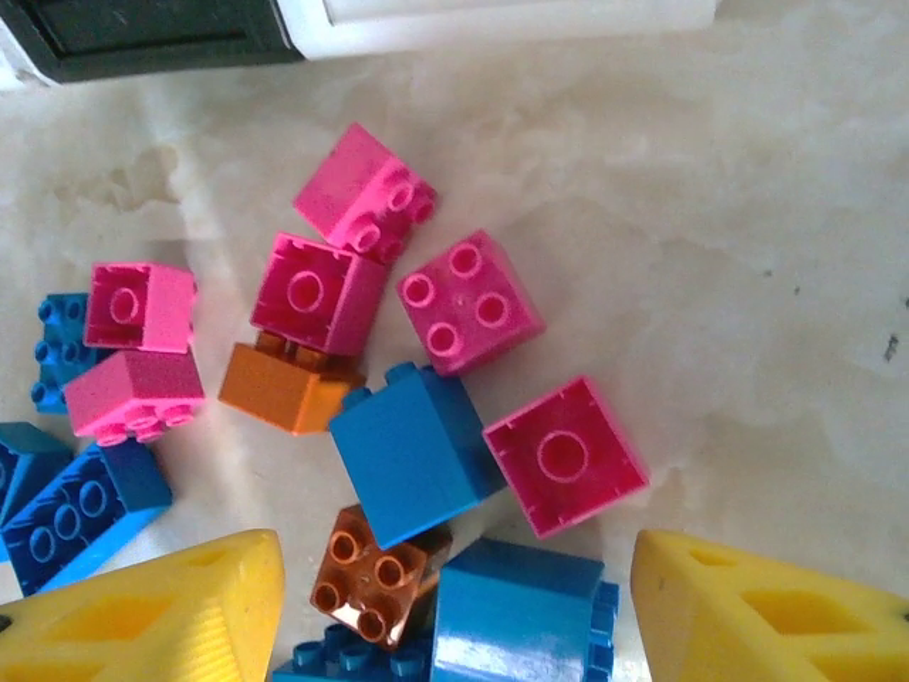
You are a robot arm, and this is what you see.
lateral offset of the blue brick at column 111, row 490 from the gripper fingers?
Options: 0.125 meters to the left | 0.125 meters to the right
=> 0.125 meters to the left
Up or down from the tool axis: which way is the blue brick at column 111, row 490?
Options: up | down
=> down
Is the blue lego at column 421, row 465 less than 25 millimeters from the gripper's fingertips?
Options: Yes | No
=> No
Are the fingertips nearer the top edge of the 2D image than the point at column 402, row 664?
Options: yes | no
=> yes
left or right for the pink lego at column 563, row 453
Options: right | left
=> right
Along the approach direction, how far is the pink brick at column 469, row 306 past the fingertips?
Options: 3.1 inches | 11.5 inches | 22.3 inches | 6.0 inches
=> 3.1 inches
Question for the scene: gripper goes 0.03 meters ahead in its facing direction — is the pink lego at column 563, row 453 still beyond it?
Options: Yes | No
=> Yes
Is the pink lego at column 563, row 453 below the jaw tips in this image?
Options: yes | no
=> no
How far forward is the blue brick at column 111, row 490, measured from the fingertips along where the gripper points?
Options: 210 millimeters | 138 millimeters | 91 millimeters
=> 91 millimeters
